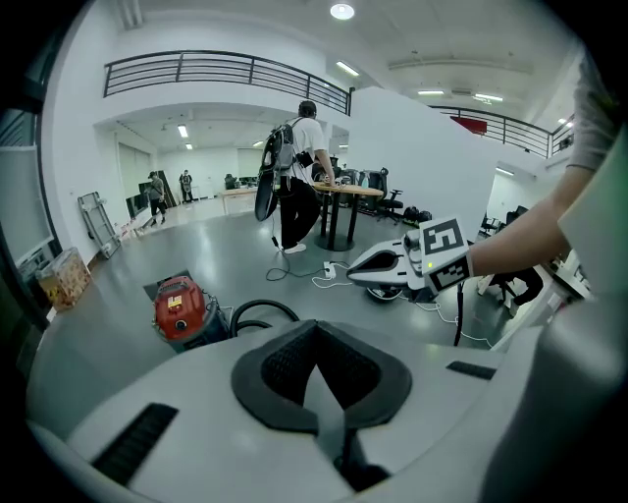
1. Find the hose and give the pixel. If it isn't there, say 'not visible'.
(267, 303)
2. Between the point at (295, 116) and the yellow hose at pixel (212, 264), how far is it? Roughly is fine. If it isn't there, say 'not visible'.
not visible
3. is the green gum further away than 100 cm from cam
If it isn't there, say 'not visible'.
not visible
